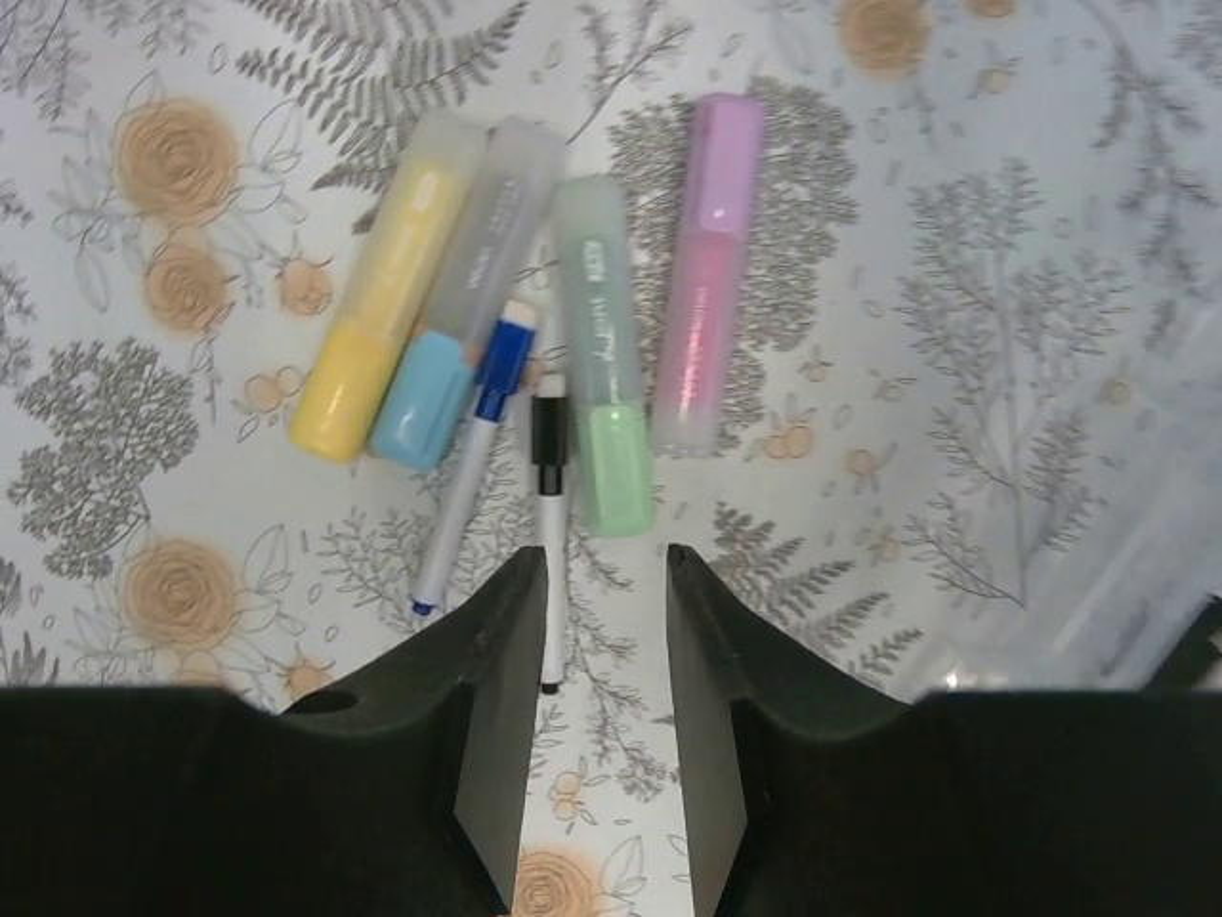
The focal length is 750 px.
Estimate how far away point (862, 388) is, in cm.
26.3
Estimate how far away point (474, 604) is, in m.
0.11
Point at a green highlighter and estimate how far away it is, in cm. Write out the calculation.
Position in the image: (587, 211)
Edges: (584, 178), (622, 536)
Size in pixels = √((622 - 584)² + (536 - 178)²) = 360 px
Physical size ≈ 11.7 cm
Depth = focal length · physical size / size in pixels = 750 · 11.7 / 360 = 24.4 cm
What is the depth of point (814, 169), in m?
0.25
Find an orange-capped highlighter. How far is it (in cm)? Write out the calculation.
Position in the image: (422, 205)
Edges: (318, 453), (457, 118)
Size in pixels = √((457 - 318)² + (453 - 118)²) = 363 px
Physical size ≈ 11.6 cm
Depth = focal length · physical size / size in pixels = 750 · 11.6 / 363 = 24.0 cm
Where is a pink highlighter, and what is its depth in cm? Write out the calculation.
Position in the image: (728, 123)
Edges: (682, 455), (733, 95)
Size in pixels = √((733 - 682)² + (455 - 95)²) = 364 px
Physical size ≈ 11.5 cm
Depth = focal length · physical size / size in pixels = 750 · 11.5 / 364 = 23.7 cm
